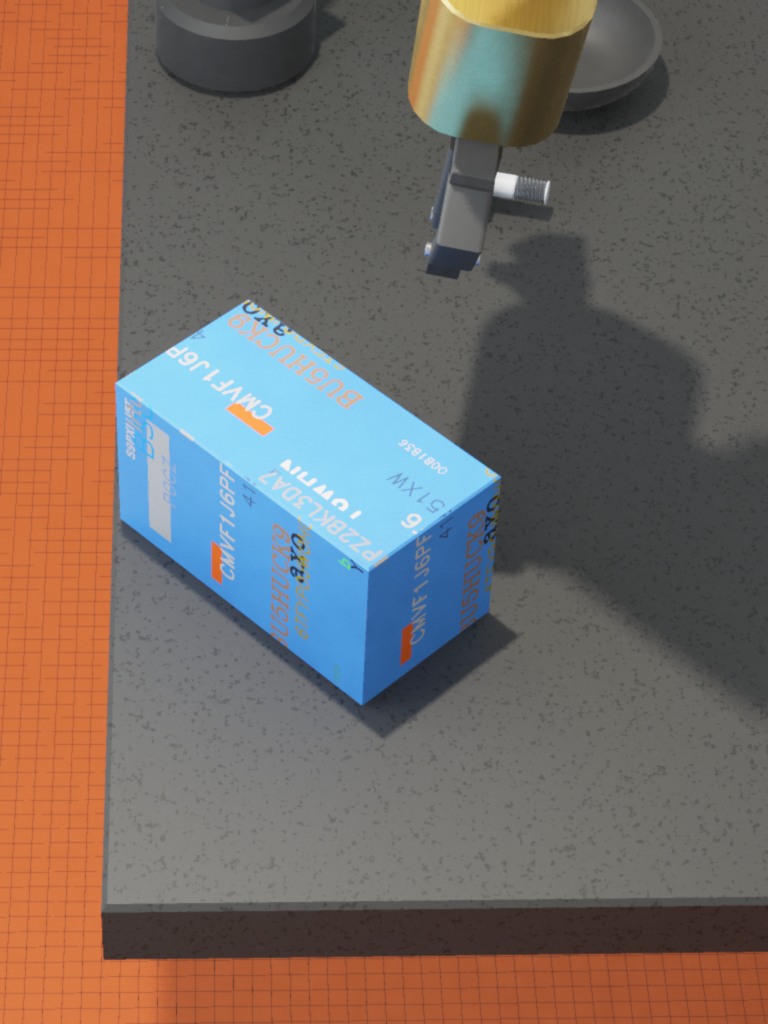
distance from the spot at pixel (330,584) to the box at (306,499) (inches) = 1.2
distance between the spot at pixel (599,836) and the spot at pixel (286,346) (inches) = 8.2
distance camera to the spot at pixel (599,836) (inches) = 39.7
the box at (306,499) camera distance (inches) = 40.0
